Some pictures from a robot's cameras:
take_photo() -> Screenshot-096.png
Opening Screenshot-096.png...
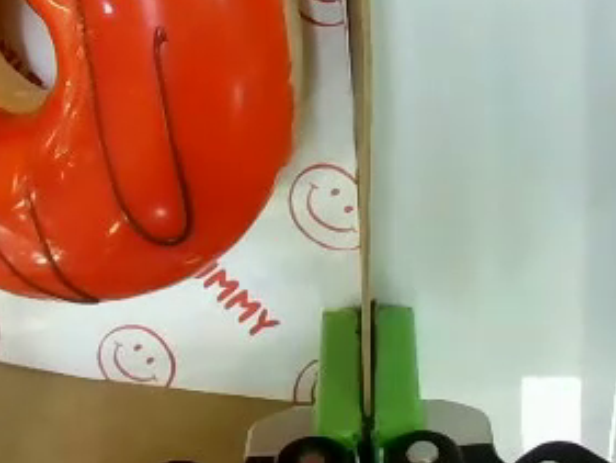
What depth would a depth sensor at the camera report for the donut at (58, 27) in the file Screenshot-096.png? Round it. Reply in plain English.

It's about 4 in away.

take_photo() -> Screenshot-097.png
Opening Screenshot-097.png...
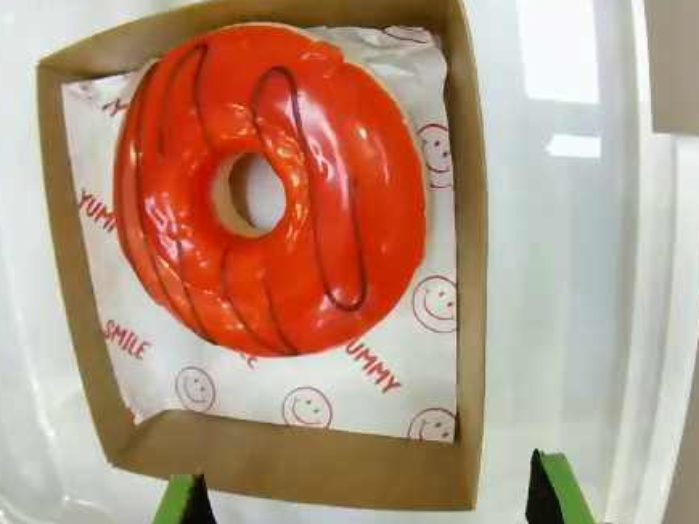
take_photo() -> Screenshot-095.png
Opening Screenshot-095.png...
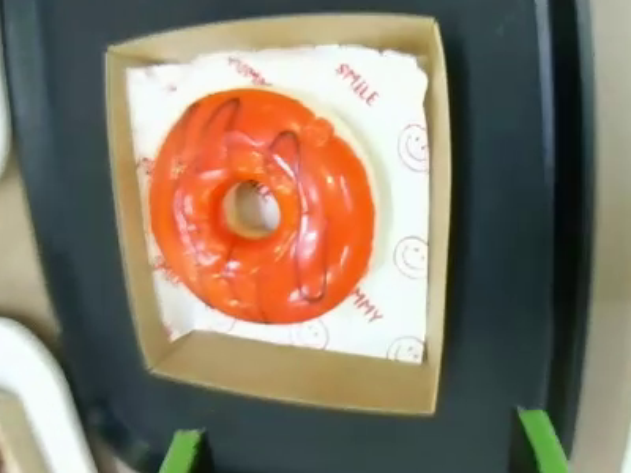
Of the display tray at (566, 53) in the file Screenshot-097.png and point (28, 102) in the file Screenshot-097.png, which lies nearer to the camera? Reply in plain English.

The display tray at (566, 53) in the file Screenshot-097.png, I think.

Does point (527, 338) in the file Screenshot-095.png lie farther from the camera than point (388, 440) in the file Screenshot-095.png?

No.

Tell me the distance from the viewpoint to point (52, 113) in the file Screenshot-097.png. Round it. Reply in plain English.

It's roughly 7 in from the lens.

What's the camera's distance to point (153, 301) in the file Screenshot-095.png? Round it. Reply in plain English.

Point (153, 301) in the file Screenshot-095.png sits about 10 in away.

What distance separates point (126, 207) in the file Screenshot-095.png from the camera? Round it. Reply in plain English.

Its depth is about 9 in.

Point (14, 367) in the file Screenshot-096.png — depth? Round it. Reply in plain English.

Its depth is about 7 in.

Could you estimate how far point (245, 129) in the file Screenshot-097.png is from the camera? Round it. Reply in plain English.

About 5 in.

